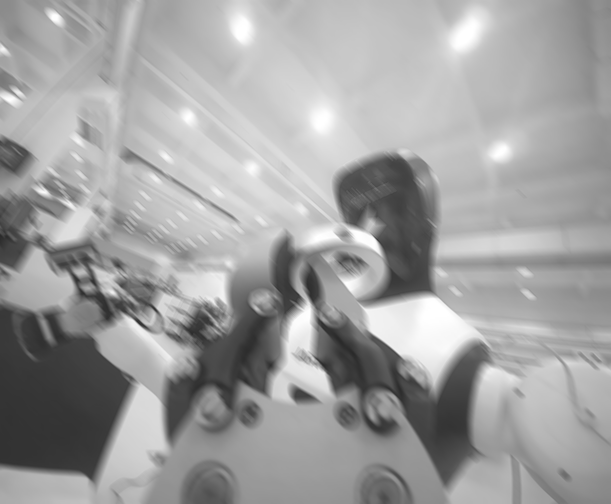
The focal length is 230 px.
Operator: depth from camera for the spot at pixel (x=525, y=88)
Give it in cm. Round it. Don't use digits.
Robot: three hundred five centimetres
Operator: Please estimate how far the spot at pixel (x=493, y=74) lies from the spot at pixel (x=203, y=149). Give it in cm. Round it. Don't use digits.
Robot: five hundred seventy-seven centimetres
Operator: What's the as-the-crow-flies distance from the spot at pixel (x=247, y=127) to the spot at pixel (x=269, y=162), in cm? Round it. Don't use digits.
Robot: eighty-eight centimetres
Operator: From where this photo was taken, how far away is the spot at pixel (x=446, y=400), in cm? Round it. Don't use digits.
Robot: twenty-two centimetres
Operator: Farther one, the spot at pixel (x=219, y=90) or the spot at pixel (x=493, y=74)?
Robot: the spot at pixel (x=219, y=90)
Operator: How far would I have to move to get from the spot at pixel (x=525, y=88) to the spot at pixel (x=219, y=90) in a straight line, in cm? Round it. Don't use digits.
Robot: five hundred nineteen centimetres
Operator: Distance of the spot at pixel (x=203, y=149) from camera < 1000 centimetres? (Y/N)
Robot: Y
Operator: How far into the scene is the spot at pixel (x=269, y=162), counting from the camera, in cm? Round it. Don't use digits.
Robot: five hundred thirty centimetres
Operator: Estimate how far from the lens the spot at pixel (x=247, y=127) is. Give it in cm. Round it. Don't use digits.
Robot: four hundred seventy-five centimetres
